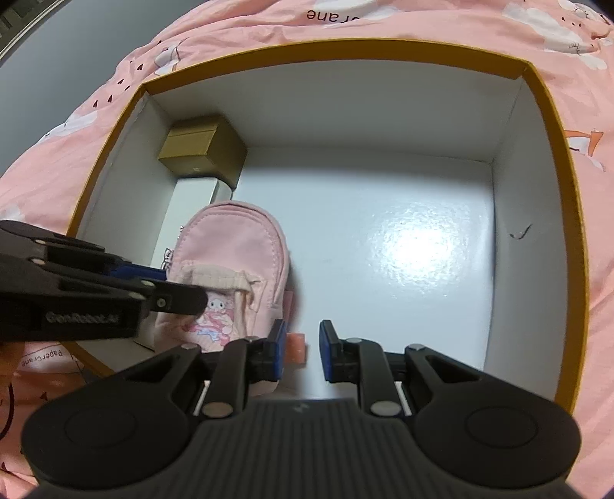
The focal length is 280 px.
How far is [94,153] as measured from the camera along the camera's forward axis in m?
0.228

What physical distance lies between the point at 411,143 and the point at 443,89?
67 millimetres

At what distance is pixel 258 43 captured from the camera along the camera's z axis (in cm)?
32.6

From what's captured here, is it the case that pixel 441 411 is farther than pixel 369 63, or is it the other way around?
pixel 369 63

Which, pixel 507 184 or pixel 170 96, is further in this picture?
pixel 170 96

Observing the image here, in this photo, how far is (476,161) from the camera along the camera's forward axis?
20.7cm

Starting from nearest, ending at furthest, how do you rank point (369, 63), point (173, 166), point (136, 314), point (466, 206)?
point (136, 314) < point (369, 63) < point (466, 206) < point (173, 166)

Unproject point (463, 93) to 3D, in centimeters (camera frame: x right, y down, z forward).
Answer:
(10.6, -10.9, 14.5)

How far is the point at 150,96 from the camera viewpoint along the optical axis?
0.658 ft

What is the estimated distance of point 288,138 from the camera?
0.247 m

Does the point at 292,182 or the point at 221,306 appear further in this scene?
the point at 292,182

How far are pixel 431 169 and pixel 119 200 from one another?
26.0 centimetres

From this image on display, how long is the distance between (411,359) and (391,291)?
12.1 cm

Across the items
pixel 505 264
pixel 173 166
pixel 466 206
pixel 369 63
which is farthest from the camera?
pixel 173 166

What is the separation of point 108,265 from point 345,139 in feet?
0.686

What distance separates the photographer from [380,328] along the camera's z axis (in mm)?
195

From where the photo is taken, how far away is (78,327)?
0.084m

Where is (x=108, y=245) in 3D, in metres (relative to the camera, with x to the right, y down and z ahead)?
(-0.154, -0.011, 0.192)

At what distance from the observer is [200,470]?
3.6 centimetres

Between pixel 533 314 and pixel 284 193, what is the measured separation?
0.211m

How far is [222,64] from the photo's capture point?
16.7cm

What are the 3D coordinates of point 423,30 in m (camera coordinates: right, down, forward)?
(0.155, -0.292, 0.256)
